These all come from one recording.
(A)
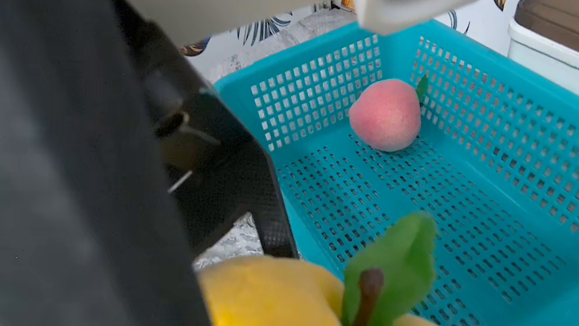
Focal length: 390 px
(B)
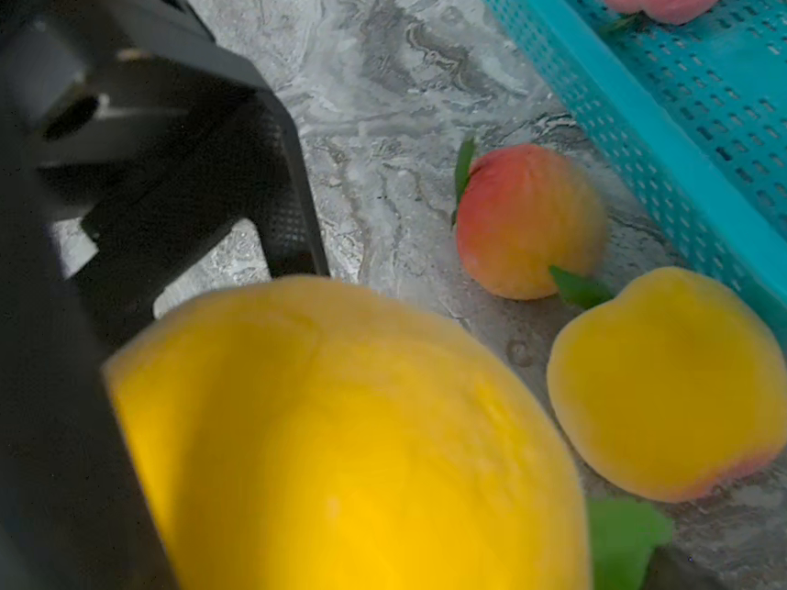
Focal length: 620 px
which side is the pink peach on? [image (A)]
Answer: Right
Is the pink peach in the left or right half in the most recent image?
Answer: Right
